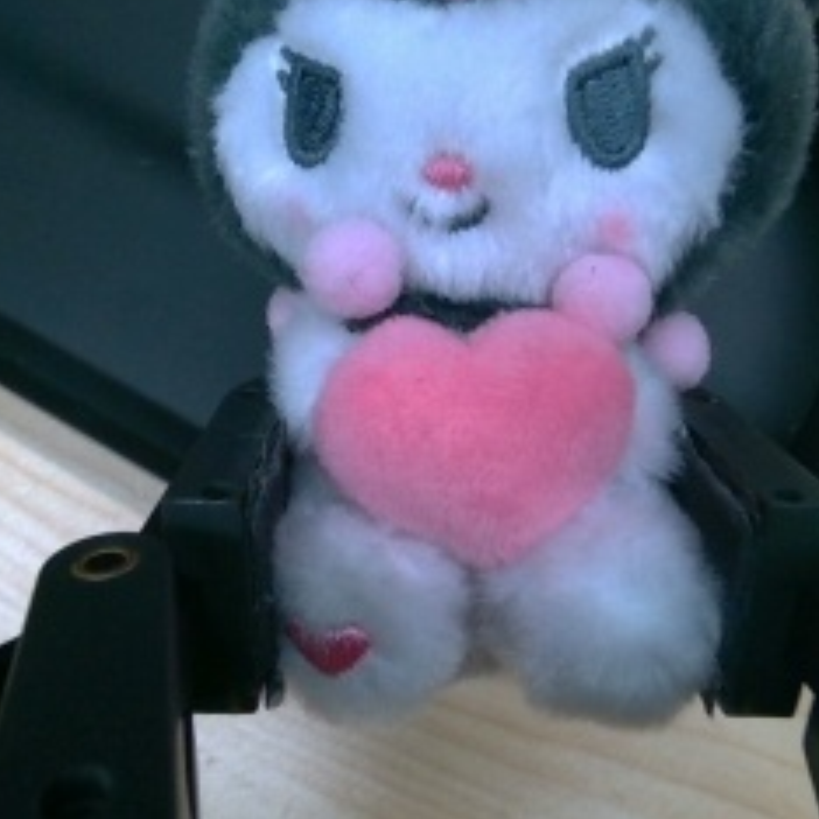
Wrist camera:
Prompt: What's the pink felt heart seen at (474, 425)'s width? Reply in plain English.
Response: Measured across, the pink felt heart seen at (474, 425) comes to 2.5 centimetres.

Prompt: Camera distance of the small plush doll? Reply in plain English.
Response: The distance from the camera to the small plush doll is 6.9 centimetres.

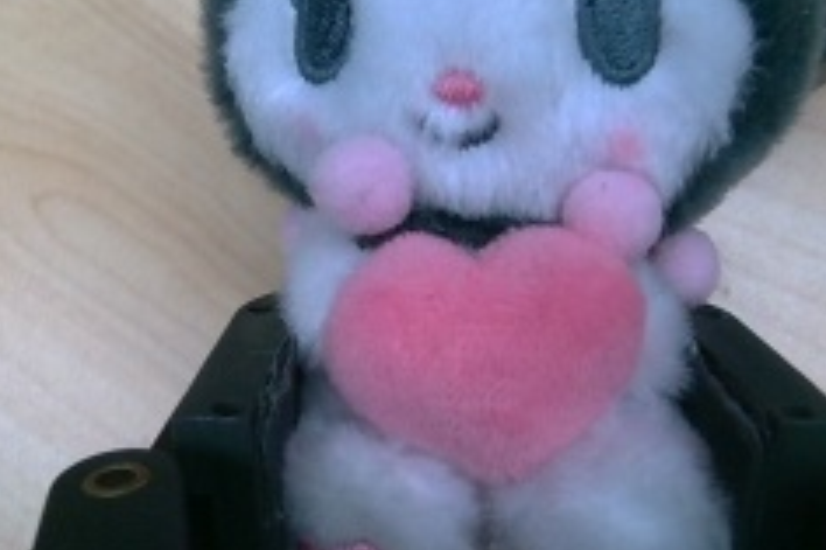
Prompt: Camera distance of the pink felt heart seen at (481, 345)? Reply in plain English.
Response: The distance from the camera to the pink felt heart seen at (481, 345) is 6.2 centimetres.

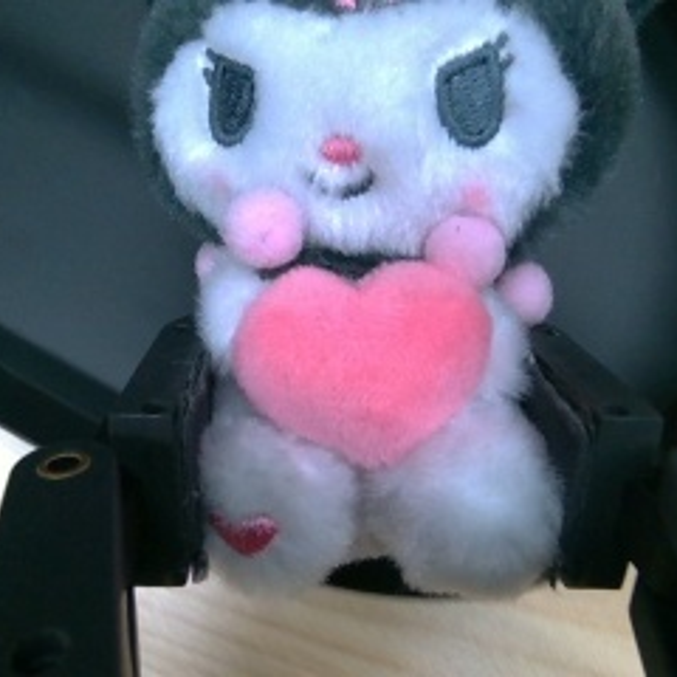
Prompt: Camera distance of the small plush doll? Reply in plain English.
Response: The distance from the camera to the small plush doll is 6.8 centimetres.

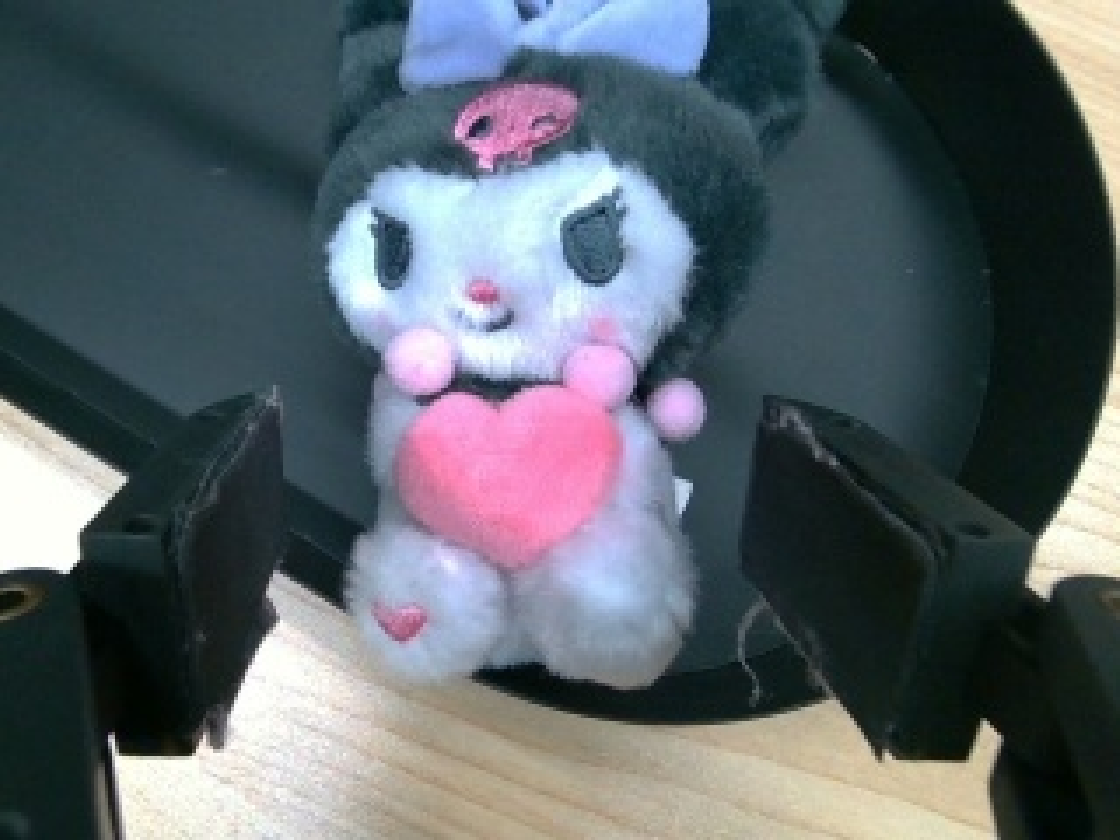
Prompt: Camera distance of the small plush doll? Reply in plain English.
Response: The distance from the camera to the small plush doll is 10.9 centimetres.

